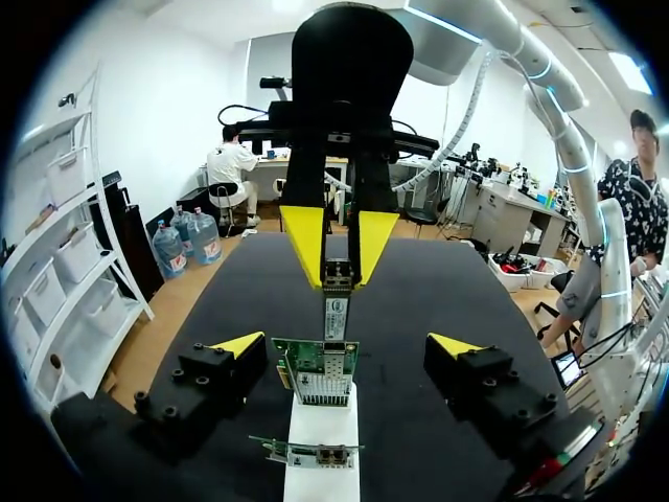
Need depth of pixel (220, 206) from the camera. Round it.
about 195 cm
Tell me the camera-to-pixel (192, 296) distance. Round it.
about 133 cm
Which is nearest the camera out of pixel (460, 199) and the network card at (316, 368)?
the network card at (316, 368)
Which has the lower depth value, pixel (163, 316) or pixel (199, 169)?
pixel (163, 316)
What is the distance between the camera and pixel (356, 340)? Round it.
about 33 cm
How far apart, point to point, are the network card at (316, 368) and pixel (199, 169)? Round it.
about 287 cm
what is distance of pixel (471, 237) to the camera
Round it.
about 191 cm
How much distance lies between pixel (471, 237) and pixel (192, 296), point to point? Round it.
about 250 cm
